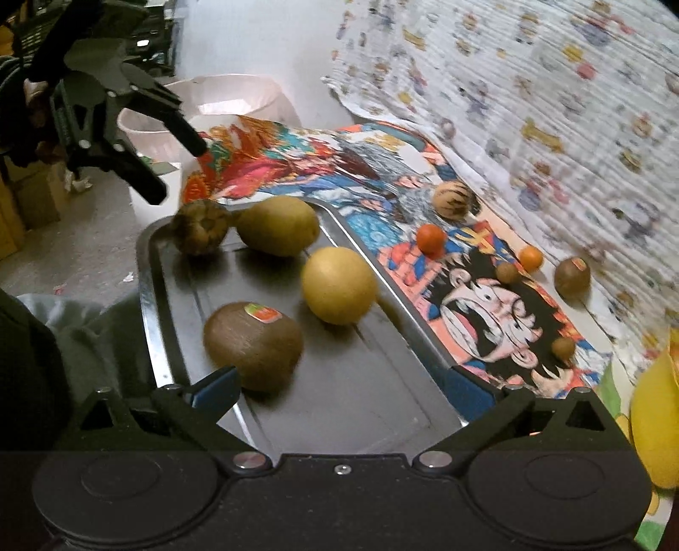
The spot at <140, 364> and the spot at <345, 157>: how much farther off is the second one? Answer in a sentence.

From the viewpoint, the spot at <345, 157> is farther than the spot at <140, 364> by approximately 0.167 m.

The spot at <265, 224> and the spot at <411, 196>: how much farther off is the second one? Answer in a sentence.

From the viewpoint, the spot at <411, 196> is farther than the spot at <265, 224> by approximately 0.166 m.

The spot at <402, 348> and the spot at <187, 72>: how much farther off is the second one? Answer in a sentence.

From the viewpoint, the spot at <187, 72> is farther than the spot at <402, 348> by approximately 1.786 m.

The spot at <564, 216> — depth? Answer in a sentence.

The range from the camera to the spot at <564, 216> is 0.365 m.

